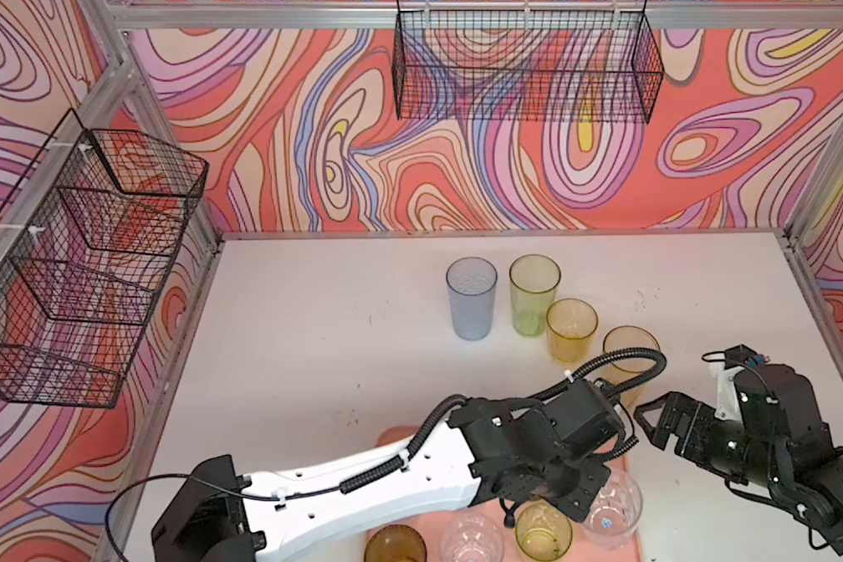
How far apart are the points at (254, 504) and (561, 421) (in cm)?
27.0
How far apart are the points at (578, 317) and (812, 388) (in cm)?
48.5
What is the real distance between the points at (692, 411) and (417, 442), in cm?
34.5
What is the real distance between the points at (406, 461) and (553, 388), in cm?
17.8
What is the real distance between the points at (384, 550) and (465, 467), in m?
0.346
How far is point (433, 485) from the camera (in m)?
0.487
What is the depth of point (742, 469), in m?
0.633
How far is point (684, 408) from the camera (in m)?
0.695
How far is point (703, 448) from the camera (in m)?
0.681
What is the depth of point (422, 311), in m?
1.090
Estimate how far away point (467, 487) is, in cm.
49.5
